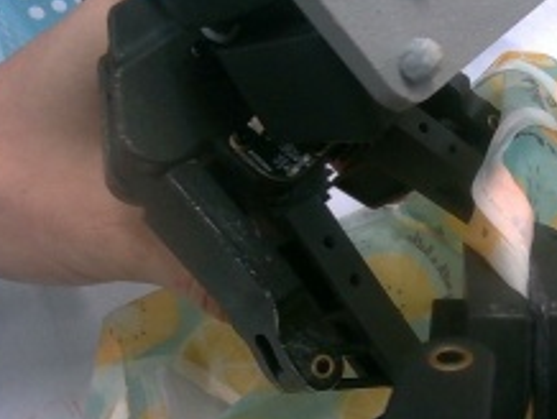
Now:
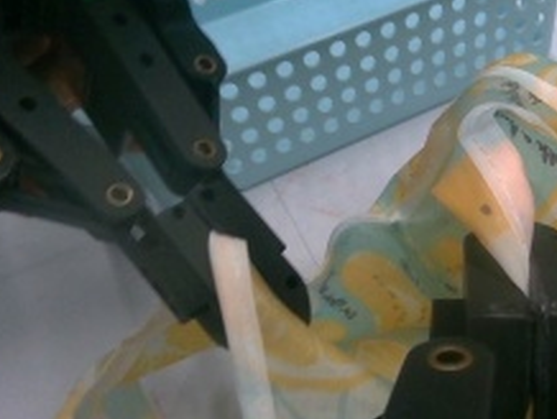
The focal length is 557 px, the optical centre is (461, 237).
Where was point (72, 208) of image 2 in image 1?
moved
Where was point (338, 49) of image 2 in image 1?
hidden
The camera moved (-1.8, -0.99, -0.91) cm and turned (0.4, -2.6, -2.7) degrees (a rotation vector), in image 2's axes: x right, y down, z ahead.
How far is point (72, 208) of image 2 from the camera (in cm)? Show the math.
In image 1: it moved, so can't triangulate
Estimated depth ≈ 11.4 cm
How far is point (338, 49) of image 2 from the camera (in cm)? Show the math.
In image 1: hidden, so can't triangulate
Estimated depth ≈ 29.2 cm
